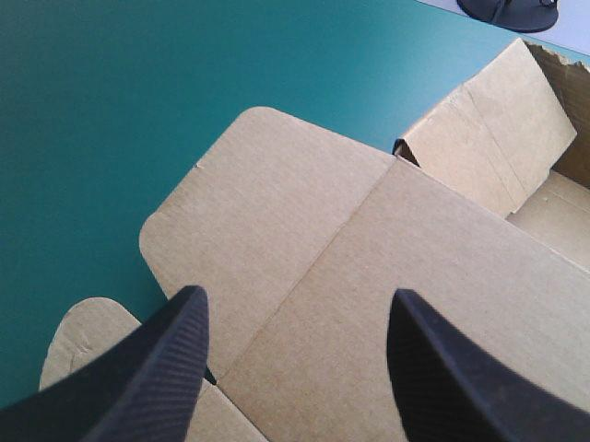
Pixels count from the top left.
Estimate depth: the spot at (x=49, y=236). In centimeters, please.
Roughly 35.6 cm.
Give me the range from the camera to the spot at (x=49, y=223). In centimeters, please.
Its depth is about 36.3 cm.
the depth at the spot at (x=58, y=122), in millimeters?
The spot at (x=58, y=122) sits about 434 mm away.
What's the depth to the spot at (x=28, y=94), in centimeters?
About 45.8 cm from the camera.
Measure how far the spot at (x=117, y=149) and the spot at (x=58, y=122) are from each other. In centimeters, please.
6.9 cm or so.
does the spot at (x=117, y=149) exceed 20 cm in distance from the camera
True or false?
True.
